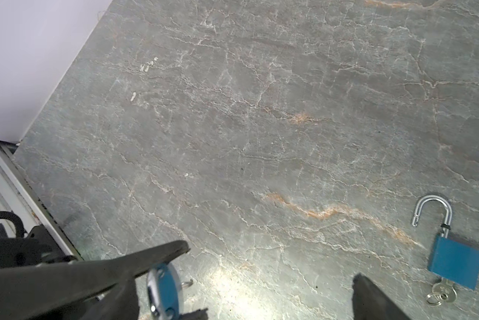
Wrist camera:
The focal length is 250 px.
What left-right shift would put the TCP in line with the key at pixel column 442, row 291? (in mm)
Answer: From here, 196 millimeters to the right.
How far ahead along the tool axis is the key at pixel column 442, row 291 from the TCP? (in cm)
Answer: Approx. 10.0 centimeters.
